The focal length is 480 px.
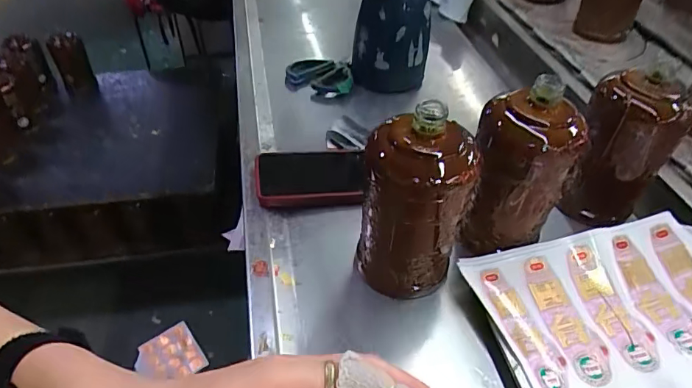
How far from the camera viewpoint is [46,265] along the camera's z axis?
1160 mm

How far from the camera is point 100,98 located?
1431 mm

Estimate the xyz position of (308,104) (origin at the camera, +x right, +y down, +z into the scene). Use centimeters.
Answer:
(-5.7, -13.4, 72.5)

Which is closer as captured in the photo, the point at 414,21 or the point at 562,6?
the point at 414,21

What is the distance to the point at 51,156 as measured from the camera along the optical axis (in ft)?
4.128

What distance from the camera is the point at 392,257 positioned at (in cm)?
42.3

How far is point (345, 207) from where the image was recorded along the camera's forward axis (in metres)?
0.540

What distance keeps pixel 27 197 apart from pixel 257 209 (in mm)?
865

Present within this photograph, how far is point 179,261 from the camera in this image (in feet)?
3.818

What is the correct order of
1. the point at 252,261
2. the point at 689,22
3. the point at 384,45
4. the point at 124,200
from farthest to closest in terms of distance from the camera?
the point at 124,200, the point at 689,22, the point at 384,45, the point at 252,261

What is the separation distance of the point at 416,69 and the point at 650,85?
33.1 centimetres

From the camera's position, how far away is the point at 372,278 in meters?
0.455

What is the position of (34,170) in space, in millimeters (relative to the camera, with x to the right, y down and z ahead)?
(-803, -60, 1246)

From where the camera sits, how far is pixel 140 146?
123.4 cm

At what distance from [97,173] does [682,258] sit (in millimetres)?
1193

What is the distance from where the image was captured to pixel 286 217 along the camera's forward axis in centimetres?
51.3

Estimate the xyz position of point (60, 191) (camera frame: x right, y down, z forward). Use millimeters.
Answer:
(-681, -6, 1154)

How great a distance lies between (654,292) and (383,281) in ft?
0.844

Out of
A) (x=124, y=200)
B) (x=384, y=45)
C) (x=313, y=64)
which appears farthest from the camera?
(x=124, y=200)

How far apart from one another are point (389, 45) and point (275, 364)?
54.6 cm

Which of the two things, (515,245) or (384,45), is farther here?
(384,45)

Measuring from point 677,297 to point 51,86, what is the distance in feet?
5.349

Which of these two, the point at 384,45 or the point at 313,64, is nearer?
the point at 384,45
